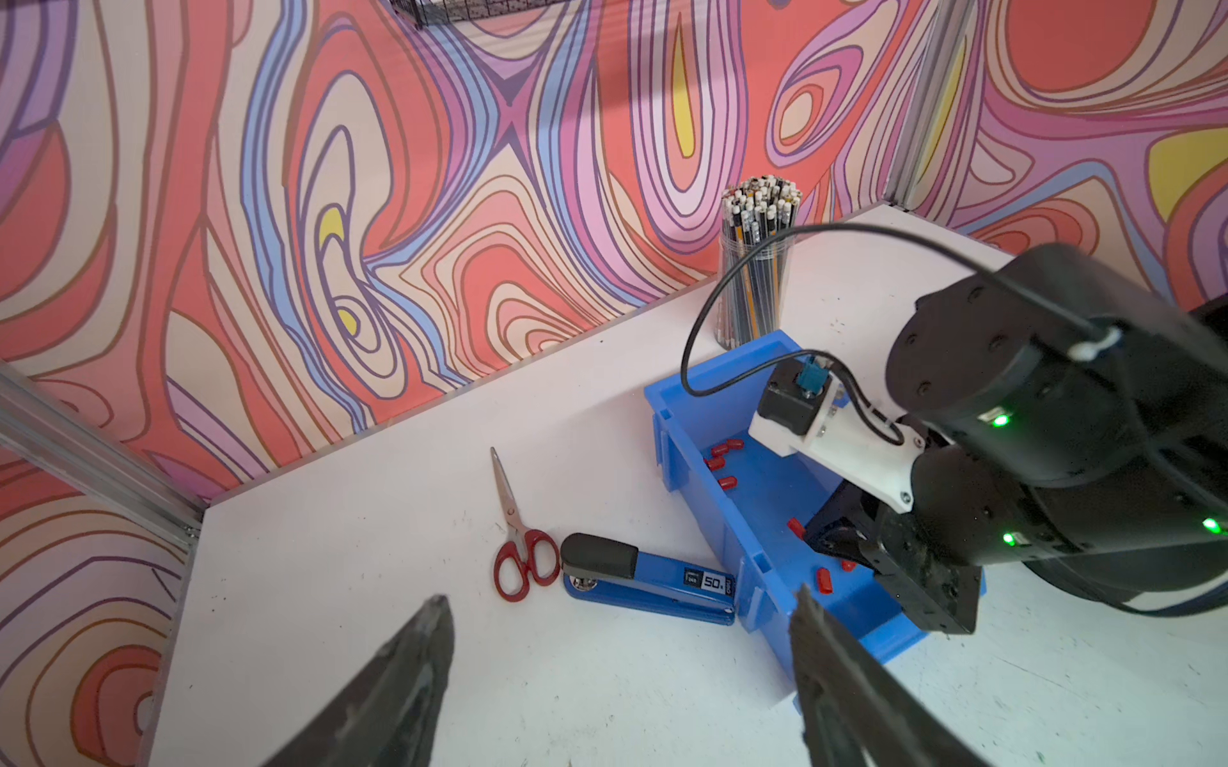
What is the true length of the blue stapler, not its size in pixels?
14.0 cm
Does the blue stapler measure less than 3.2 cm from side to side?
no
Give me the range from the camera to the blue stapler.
34.5 cm
